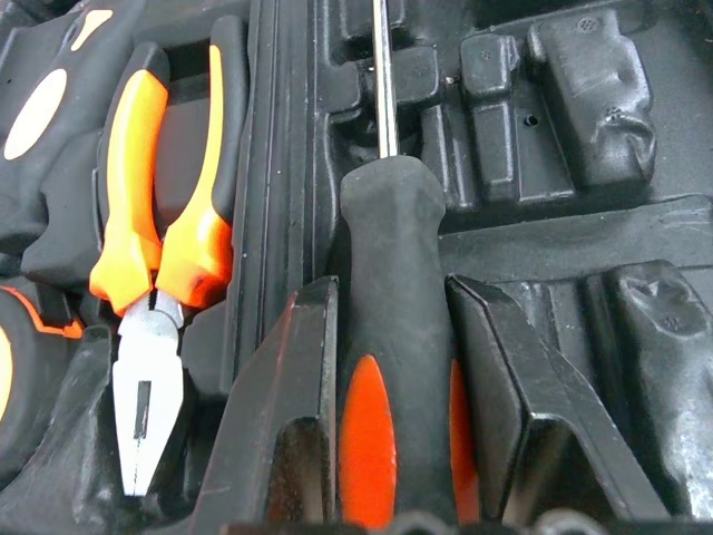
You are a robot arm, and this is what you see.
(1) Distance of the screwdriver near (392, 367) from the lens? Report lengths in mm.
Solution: 75
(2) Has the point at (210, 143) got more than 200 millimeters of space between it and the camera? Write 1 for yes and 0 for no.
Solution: 0
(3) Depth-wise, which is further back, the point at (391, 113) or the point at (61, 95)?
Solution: point at (61, 95)
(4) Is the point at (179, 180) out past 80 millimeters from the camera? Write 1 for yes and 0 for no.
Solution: 1
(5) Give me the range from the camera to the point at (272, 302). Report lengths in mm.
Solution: 104
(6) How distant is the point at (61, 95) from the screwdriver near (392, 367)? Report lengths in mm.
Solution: 153
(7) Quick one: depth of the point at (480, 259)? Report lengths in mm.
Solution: 117
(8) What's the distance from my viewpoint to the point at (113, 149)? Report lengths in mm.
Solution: 134
